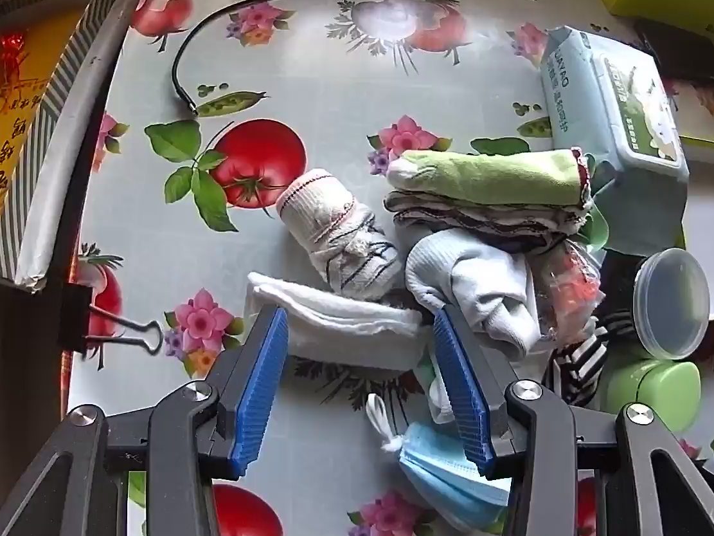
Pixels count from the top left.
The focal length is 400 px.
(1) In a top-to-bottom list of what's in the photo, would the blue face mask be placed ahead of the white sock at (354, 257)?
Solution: No
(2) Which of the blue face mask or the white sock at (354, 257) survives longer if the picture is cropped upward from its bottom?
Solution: The white sock
